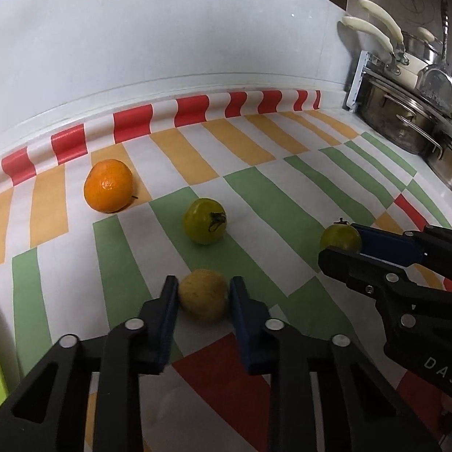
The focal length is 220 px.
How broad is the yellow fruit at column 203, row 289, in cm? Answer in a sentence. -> The yellow fruit at column 203, row 289 measures 2.4 centimeters across.
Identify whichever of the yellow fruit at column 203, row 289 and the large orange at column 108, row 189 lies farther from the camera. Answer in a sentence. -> In this photo, of the yellow fruit at column 203, row 289 and the large orange at column 108, row 189, the more distant one is the large orange.
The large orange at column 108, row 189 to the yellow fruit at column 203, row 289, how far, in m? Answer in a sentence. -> Between the large orange at column 108, row 189 and the yellow fruit at column 203, row 289, the distance is 0.095 meters.
